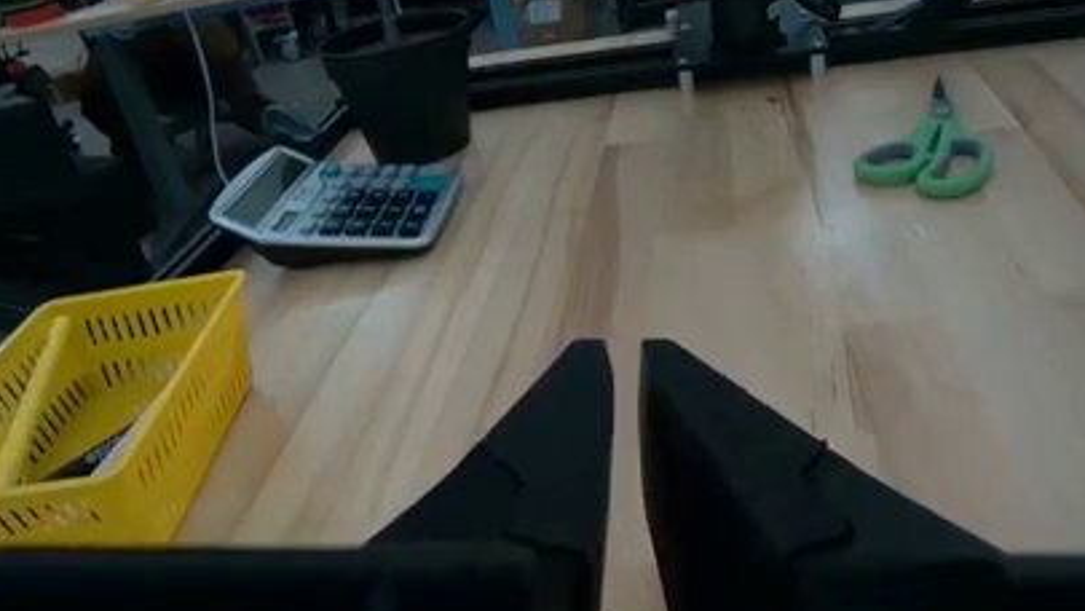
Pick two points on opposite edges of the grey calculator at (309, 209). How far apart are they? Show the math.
Physical span ≈ 15.0 cm
Edge pixels: (219, 200), (445, 224)
Span in pixels = √((445 − 219)² + (224 − 200)²) = 227 px
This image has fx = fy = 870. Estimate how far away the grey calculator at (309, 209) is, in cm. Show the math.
Distance = focal length × physical span ÷ span in pixels = 870 × 15.0 ÷ 227 = 57.5 cm
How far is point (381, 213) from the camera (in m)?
0.573
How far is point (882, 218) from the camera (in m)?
0.485
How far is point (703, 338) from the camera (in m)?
0.415
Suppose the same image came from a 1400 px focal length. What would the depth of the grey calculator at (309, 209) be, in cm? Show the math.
Distance = focal length × physical span ÷ span in pixels = 1400 × 15.0 ÷ 227 = 92.5 cm
